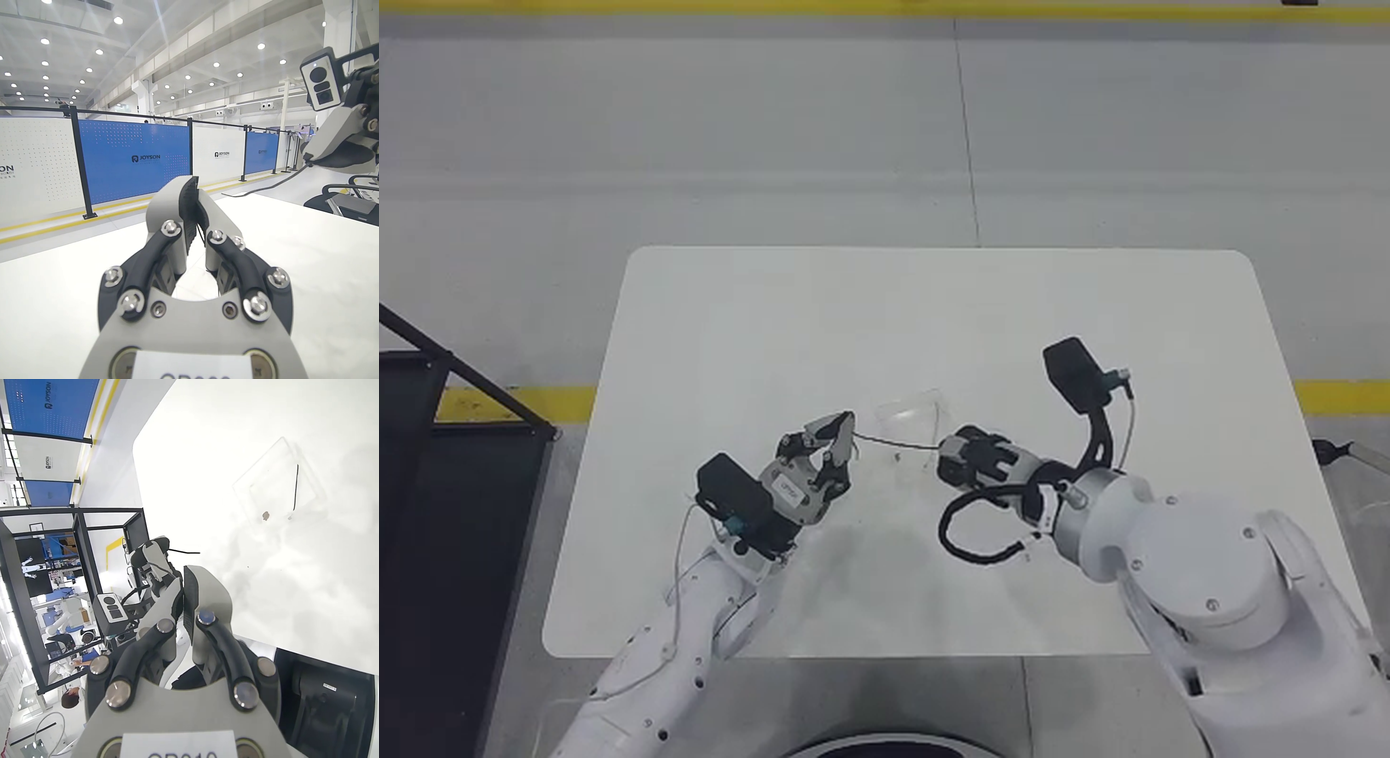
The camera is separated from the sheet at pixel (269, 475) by twenty-seven centimetres.
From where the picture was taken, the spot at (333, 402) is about nineteen centimetres away.
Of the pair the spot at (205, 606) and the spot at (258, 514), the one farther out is the spot at (258, 514).
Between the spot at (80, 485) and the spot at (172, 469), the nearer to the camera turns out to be the spot at (172, 469).
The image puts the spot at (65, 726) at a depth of three hundred forty centimetres.
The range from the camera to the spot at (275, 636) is thirty-three centimetres.
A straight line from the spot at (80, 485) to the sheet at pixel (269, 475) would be four hundred eighty-two centimetres long.
